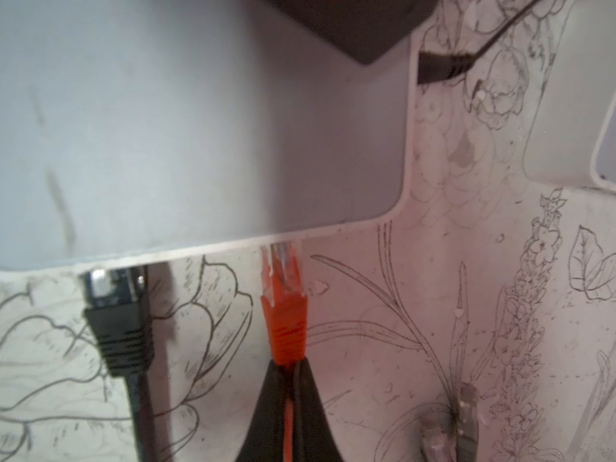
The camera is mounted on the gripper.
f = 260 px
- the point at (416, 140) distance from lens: 4 in.
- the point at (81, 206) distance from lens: 2 in.
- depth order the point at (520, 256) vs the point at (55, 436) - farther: The point at (520, 256).
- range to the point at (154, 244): 2 in.
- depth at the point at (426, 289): 5 in.
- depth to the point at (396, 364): 5 in.
